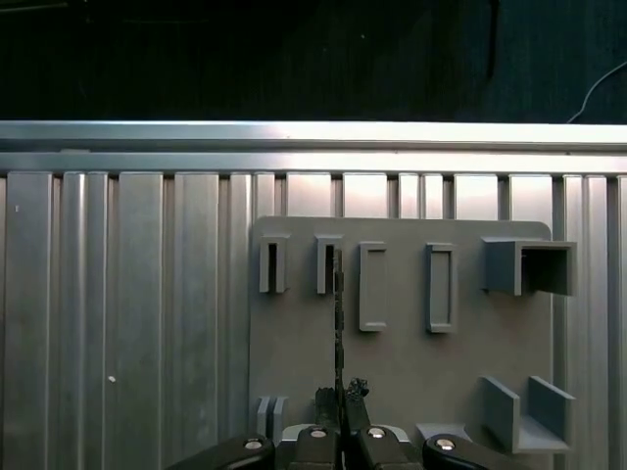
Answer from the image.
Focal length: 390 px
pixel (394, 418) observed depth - 10.4 inches
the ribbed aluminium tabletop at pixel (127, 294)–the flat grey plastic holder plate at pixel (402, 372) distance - 7.7 inches
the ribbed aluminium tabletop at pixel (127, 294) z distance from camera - 10.6 inches
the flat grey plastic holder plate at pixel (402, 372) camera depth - 10.4 inches
